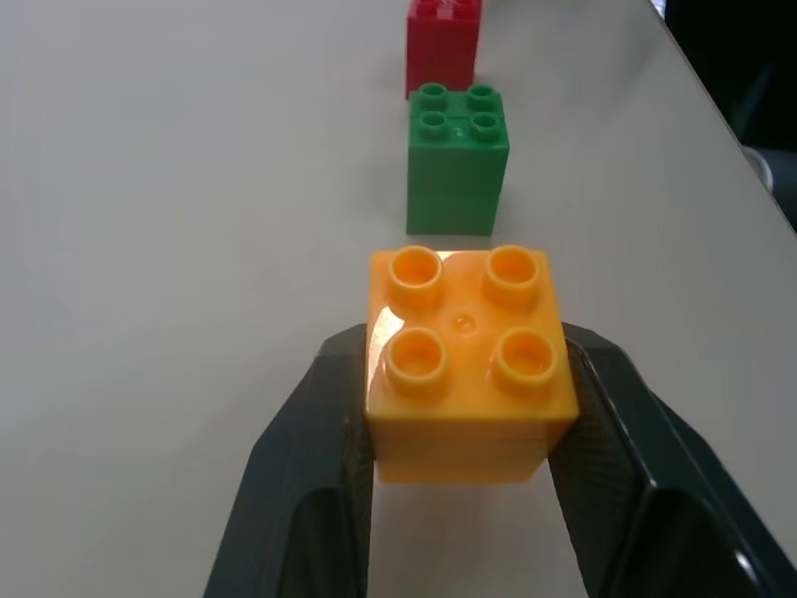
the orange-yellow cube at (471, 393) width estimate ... 3.1 centimeters
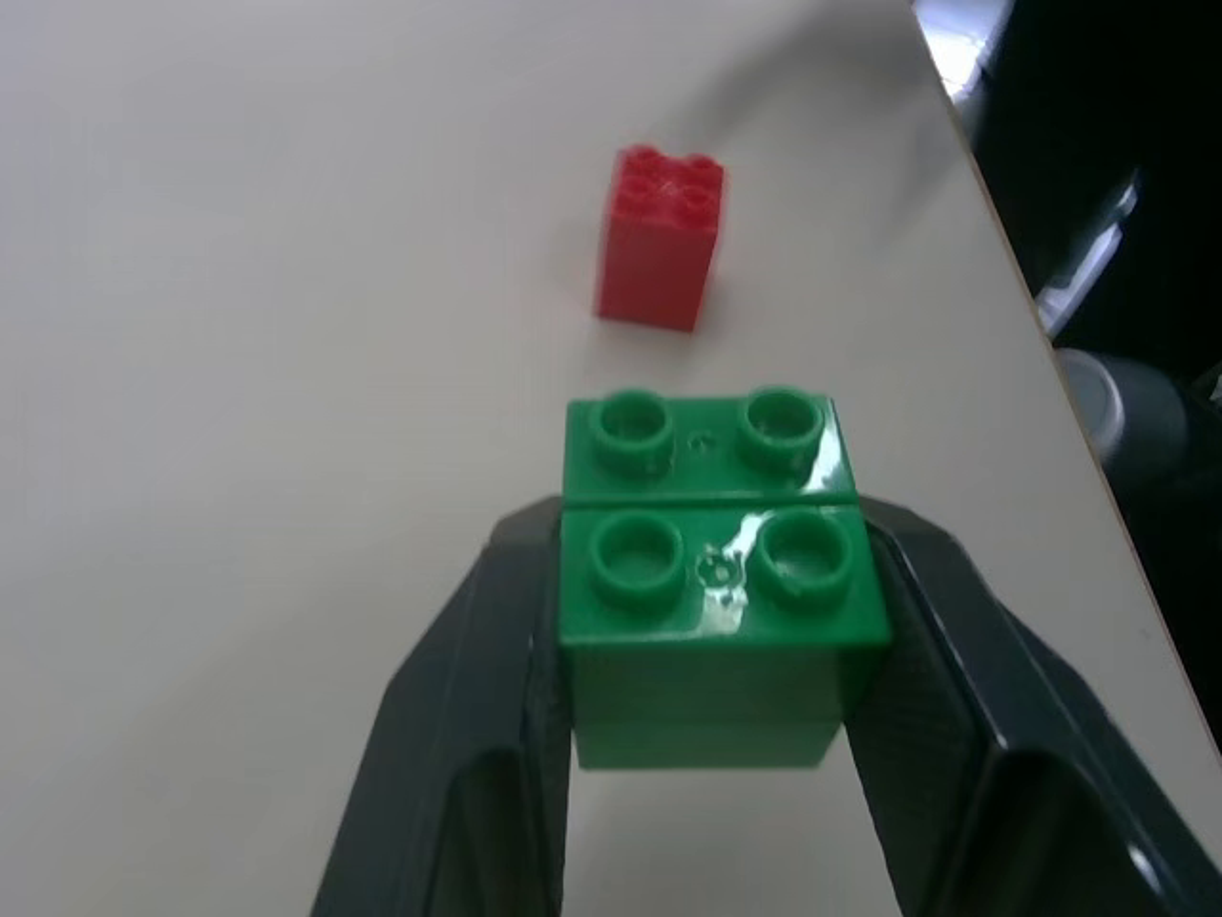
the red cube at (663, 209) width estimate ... 3.0 centimeters
